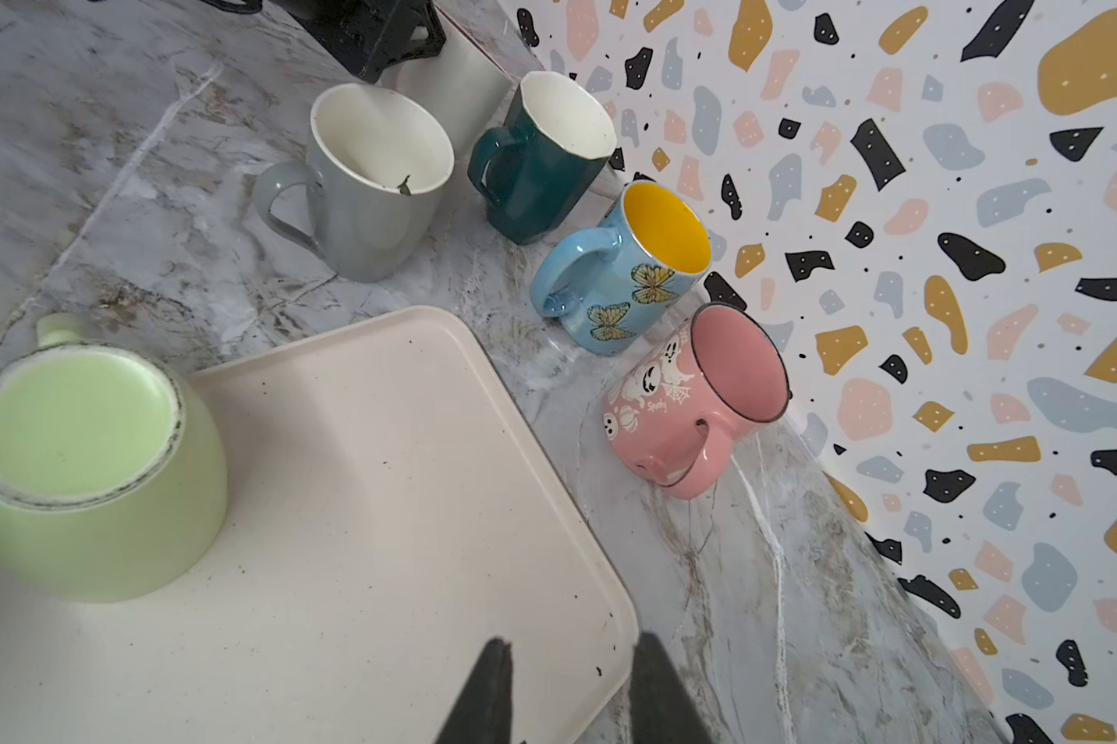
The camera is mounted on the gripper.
Toward the light green mug at (88, 457): does the pale grey-white mug at (359, 200) go closer to the camera or farther from the camera?
Answer:
closer
For a robot that picked up the light green mug at (88, 457), which way would it carry it to reach the pale grey-white mug at (359, 200), left or right in the frame?
Answer:
right
Should the tray at (244, 701) be slid right or left to be centred horizontally, assuming the camera doesn't move?
Answer:
right
When the light green mug at (88, 457) is moved to the tray at (244, 701), is the motion up or down in the image?
Answer:
down
Which vertical direction in the frame gets the light green mug at (88, 457) over to the pale grey-white mug at (359, 200)?
Answer:
up
